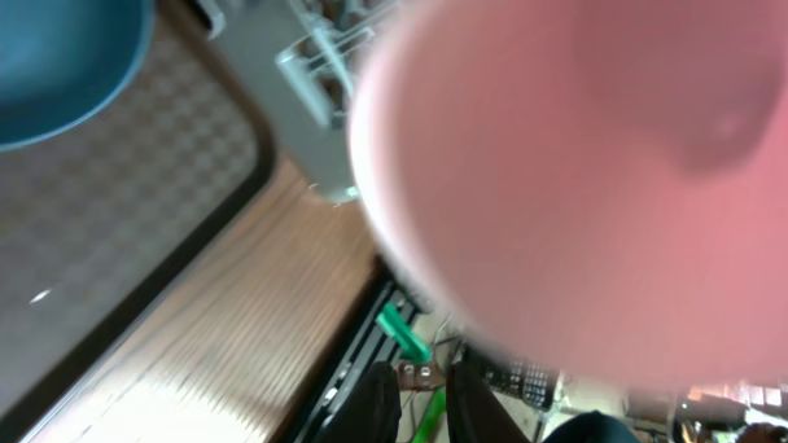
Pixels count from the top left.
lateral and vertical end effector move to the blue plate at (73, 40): left 20 cm, up 7 cm
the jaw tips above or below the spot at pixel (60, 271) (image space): below
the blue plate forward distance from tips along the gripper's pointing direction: 20 cm
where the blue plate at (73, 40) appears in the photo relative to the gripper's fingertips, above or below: above
